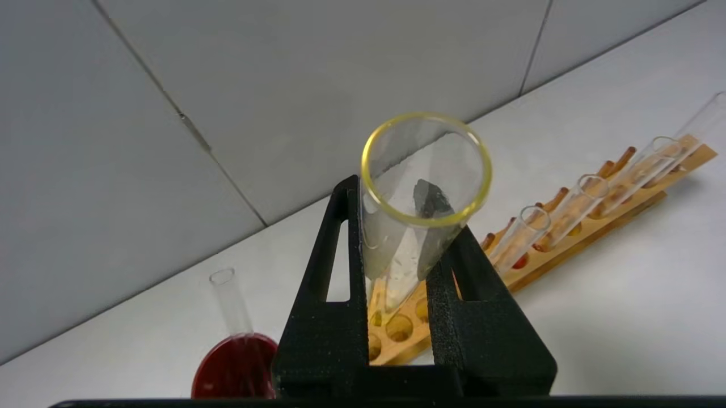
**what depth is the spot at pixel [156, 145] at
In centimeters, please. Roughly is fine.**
31

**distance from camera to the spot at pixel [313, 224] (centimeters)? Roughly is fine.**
46

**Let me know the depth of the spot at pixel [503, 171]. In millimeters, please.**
463

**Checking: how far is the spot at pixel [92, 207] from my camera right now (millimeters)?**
328

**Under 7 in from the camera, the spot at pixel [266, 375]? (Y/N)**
N

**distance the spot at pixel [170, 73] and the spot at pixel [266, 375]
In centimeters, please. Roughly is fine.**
29

